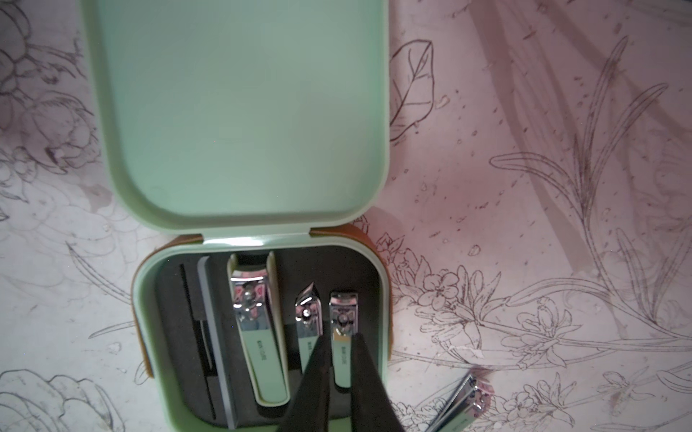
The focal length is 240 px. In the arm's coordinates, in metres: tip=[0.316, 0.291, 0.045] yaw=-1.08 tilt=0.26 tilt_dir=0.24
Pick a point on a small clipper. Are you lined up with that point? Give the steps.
Small clipper: pixel (344, 311)
Going straight down, the gripper lands at: (340, 319)
Offset right in the image ≈ 0.002 m
Offset up in the image ≈ 0.004 m
Image right, in the arm's axes = (cos(yaw), sin(yaw)) = (cos(-1.08), sin(-1.08)) = (0.471, -0.882)
Image up, in the arm's axes = (-sin(yaw), cos(yaw)) = (0.882, 0.471)
Move = offset right × image right + offset up × image up = 0.002 × (0.471, -0.882) + 0.004 × (0.882, 0.471) = (0.004, 0.000) m
New position = tip + move = (0.316, 0.291) + (0.004, 0.000) = (0.320, 0.291) m
Length of the move = √(0.004² + 0.000²) = 0.004 m
Lined up (within 0.02 m)? 0.004 < 0.02, so yes
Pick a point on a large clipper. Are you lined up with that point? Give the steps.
Large clipper: pixel (258, 337)
Going straight down, the gripper lands at: (340, 319)
Offset right in the image ≈ -0.035 m
Offset up in the image ≈ -0.005 m
Image right, in the arm's axes = (cos(yaw), sin(yaw)) = (cos(-1.08), sin(-1.08)) = (0.471, -0.882)
Image up, in the arm's axes = (-sin(yaw), cos(yaw)) = (0.882, 0.471)
Move = offset right × image right + offset up × image up = -0.035 × (0.471, -0.882) + (-0.005) × (0.882, 0.471) = (-0.021, 0.029) m
New position = tip + move = (0.316, 0.291) + (-0.021, 0.029) = (0.295, 0.320) m
Length of the move = √((-0.021)² + 0.029²) = 0.036 m
Lined up (within 0.02 m)? 0.036 ≥ 0.02, so no
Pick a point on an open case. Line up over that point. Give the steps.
Open case: pixel (143, 329)
Going straight down, the gripper lands at: (340, 319)
Offset right in the image ≈ -0.084 m
Offset up in the image ≈ 0.000 m
Image right, in the arm's axes = (cos(yaw), sin(yaw)) = (cos(-1.08), sin(-1.08)) = (0.471, -0.882)
Image up, in the arm's axes = (-sin(yaw), cos(yaw)) = (0.882, 0.471)
Move = offset right × image right + offset up × image up = -0.084 × (0.471, -0.882) + 0.000 × (0.882, 0.471) = (-0.040, 0.074) m
New position = tip + move = (0.316, 0.291) + (-0.040, 0.074) = (0.276, 0.365) m
Length of the move = √((-0.040)² + 0.074²) = 0.084 m
Lined up before moving (within 0.02 m)? 0.084 ≥ 0.02, so no
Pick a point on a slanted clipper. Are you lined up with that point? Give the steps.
Slanted clipper: pixel (309, 317)
Going straight down, the gripper lands at: (340, 319)
Offset right in the image ≈ -0.013 m
Offset up in the image ≈ 0.000 m
Image right, in the arm's axes = (cos(yaw), sin(yaw)) = (cos(-1.08), sin(-1.08)) = (0.471, -0.882)
Image up, in the arm's axes = (-sin(yaw), cos(yaw)) = (0.882, 0.471)
Move = offset right × image right + offset up × image up = -0.013 × (0.471, -0.882) + 0.000 × (0.882, 0.471) = (-0.006, 0.011) m
New position = tip + move = (0.316, 0.291) + (-0.006, 0.011) = (0.310, 0.302) m
Length of the move = √((-0.006)² + 0.011²) = 0.013 m
Lined up (within 0.02 m)? 0.013 < 0.02, so yes
